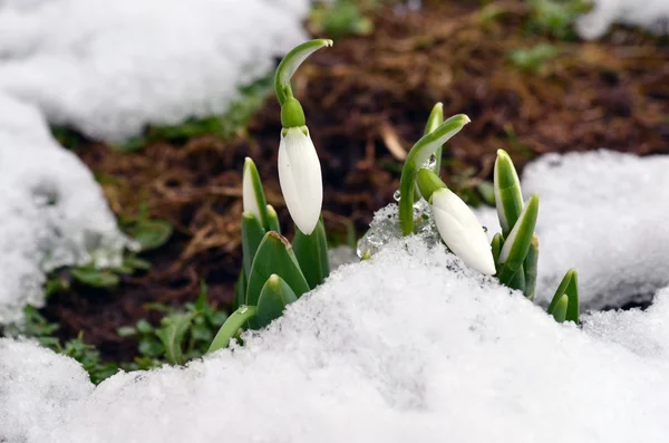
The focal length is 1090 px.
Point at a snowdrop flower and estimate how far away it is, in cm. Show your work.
Position in the image: (299, 169)
Endpoints: (289, 96), (308, 234)
Span in the image = sqrt((308 - 289)^2 + (234 - 96)^2) = 139 px
Real span ≈ 3.0 cm
Depth = focal length * real span / span in the image = 1090 * 3.0 / 139 = 23.5 cm
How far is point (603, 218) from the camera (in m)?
0.312
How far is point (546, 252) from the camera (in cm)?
29.9
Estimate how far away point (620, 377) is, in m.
0.226
